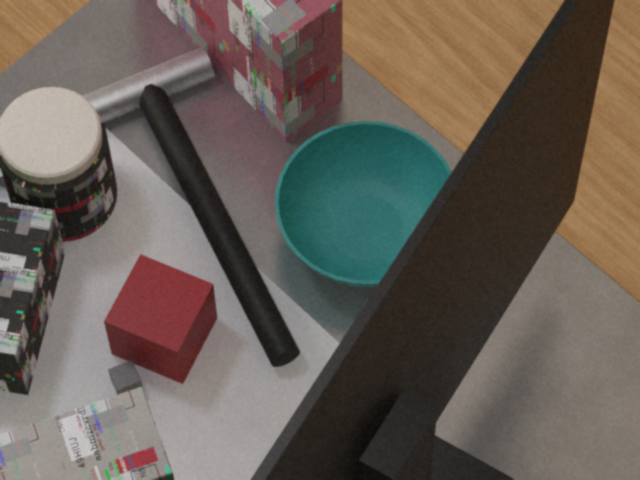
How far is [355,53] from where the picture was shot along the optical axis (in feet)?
8.350

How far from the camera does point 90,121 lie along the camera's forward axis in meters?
1.681

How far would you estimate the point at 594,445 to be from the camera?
1.677 metres

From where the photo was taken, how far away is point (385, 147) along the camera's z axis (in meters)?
1.761

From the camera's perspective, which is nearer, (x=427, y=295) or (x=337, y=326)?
(x=427, y=295)

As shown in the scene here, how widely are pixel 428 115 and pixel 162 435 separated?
90.7 cm

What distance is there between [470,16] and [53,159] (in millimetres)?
995

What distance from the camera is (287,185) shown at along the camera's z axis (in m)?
1.736

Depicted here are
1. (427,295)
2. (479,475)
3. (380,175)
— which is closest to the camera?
(427,295)

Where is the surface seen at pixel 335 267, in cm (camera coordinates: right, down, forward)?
(1.2, 2.2, 173.4)

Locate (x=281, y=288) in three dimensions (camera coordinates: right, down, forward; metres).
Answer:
(-0.030, 0.038, 1.739)

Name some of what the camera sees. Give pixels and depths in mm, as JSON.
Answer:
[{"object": "block", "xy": [125, 377], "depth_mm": 1684}, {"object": "hammer", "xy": [199, 187], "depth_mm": 1751}]

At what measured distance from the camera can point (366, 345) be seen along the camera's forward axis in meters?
1.237

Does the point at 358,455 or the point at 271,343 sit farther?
the point at 271,343

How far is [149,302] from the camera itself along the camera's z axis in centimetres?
166.6

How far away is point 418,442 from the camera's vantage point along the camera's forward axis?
54.53 inches

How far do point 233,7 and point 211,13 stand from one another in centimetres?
5.6

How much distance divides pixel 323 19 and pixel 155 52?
0.211m
